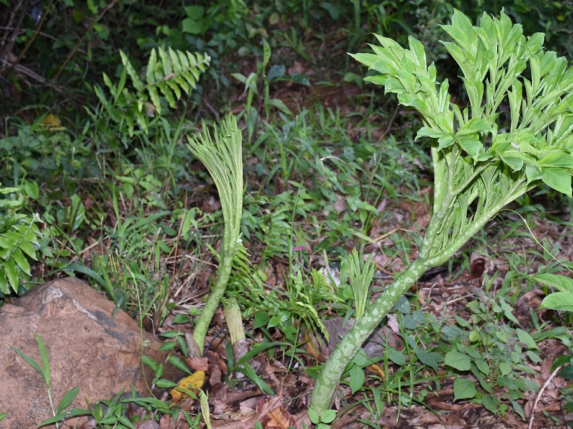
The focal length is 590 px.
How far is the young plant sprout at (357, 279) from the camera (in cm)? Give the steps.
Edges: (348, 254), (363, 314)
Real size ~ 23.1 cm
Size in pixels = sqrt((363 - 348)**2 + (314 - 254)**2) = 62 px
Depth = focal length * real size / size in pixels = 590 * 23.1 / 62 = 219.8 cm
